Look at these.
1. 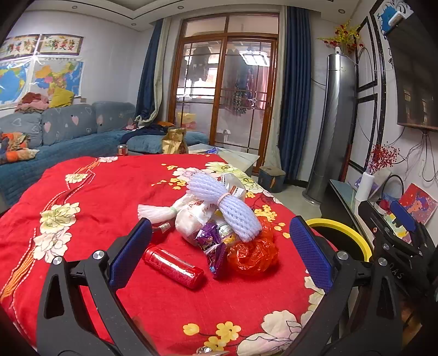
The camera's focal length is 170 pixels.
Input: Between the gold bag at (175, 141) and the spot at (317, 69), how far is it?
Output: Close to 2053 millimeters.
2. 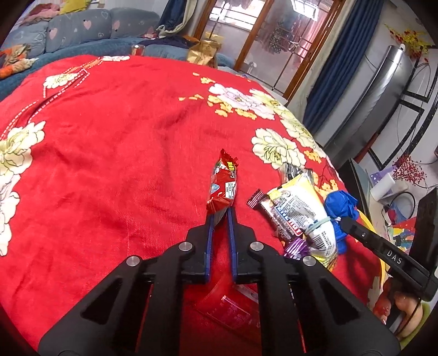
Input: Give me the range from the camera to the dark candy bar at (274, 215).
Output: It's roughly 154 millimeters from the lens.
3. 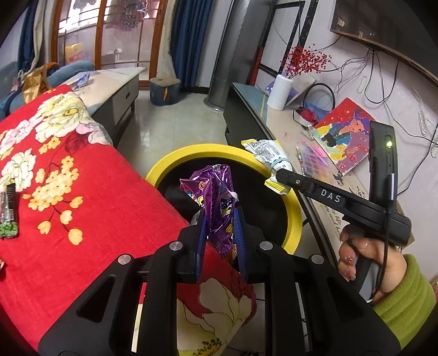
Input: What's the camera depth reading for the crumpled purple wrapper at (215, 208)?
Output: The camera is 122 millimeters from the crumpled purple wrapper at (215, 208).
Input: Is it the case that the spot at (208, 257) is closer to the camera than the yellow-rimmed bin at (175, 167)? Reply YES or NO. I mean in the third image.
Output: YES
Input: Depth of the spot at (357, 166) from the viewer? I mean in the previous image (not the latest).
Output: Roughly 982 millimeters.
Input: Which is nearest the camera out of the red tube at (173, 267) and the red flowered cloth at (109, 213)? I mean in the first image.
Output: I'd say the red tube.
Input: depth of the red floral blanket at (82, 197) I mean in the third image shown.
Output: About 137 millimeters from the camera.
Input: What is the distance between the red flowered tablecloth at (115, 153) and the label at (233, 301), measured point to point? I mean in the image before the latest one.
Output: Straight line: 167 millimeters.
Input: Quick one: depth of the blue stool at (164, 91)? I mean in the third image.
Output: Looks like 1404 millimeters.
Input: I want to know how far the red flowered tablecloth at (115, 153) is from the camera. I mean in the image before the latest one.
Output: Roughly 145 millimeters from the viewpoint.
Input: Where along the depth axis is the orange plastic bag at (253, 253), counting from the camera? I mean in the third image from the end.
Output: The depth is 219 millimeters.
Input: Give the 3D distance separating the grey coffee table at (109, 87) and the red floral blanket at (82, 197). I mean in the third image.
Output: Somewhere around 915 millimeters.
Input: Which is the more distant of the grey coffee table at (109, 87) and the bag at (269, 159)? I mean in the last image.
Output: The grey coffee table.
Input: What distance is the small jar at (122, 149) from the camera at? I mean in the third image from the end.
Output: Somewhere near 811 millimeters.
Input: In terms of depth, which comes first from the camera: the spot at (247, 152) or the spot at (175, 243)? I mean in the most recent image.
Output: the spot at (175, 243)
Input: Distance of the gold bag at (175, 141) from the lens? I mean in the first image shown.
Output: Around 1103 millimeters.
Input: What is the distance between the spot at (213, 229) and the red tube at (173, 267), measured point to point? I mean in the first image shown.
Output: It comes to 81 millimeters.
